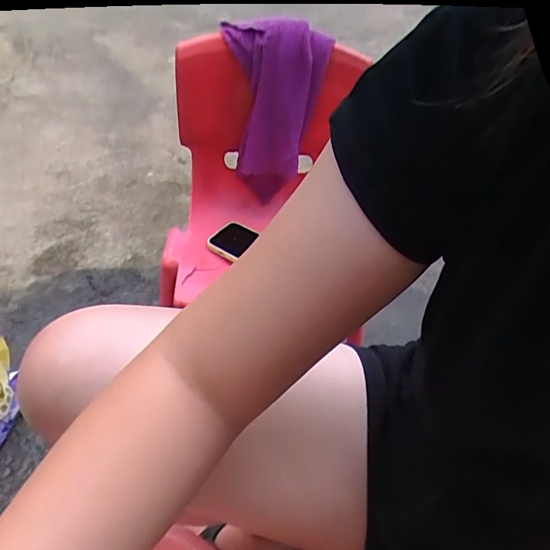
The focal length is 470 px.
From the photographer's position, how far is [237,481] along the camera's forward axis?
398mm

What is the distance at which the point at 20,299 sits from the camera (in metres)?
0.934

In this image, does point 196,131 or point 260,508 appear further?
point 196,131

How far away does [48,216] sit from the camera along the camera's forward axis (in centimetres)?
109.4

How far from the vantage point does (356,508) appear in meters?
0.433

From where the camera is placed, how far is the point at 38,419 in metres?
0.384

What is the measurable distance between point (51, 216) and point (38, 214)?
3.3 centimetres

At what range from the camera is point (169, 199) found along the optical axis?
120.7cm

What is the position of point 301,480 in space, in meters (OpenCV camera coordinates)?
(0.023, 0.179, 0.414)

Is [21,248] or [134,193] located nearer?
[21,248]

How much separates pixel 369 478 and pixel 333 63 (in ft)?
1.785

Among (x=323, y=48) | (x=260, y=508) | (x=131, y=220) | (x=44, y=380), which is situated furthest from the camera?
(x=131, y=220)

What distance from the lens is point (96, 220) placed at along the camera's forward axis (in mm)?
1132

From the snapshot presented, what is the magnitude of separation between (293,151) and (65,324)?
17.69 inches

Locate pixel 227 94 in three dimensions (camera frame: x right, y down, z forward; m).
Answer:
(-0.074, -0.281, 0.739)

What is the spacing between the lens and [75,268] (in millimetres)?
1021

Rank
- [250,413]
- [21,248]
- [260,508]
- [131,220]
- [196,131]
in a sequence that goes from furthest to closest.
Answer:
1. [131,220]
2. [21,248]
3. [196,131]
4. [260,508]
5. [250,413]

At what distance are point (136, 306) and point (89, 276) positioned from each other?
0.617 meters

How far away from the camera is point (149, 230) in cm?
112.9

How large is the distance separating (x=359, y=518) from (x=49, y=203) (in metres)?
0.997

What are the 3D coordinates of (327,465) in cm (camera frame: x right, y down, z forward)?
(4.7, 16.9, 42.1)

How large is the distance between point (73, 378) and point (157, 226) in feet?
2.669

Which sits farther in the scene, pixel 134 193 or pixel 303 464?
pixel 134 193
